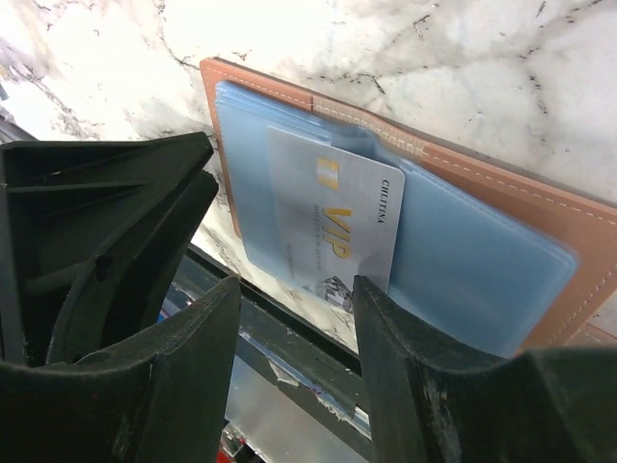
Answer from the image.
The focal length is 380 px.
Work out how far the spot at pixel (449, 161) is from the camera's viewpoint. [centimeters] 10.9 cm.
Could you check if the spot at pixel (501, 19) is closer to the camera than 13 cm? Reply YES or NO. YES.
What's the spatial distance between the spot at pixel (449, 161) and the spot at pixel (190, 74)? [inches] 4.9 in.
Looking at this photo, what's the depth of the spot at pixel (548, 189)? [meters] 0.097 m.
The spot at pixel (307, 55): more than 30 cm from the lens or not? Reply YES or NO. NO.
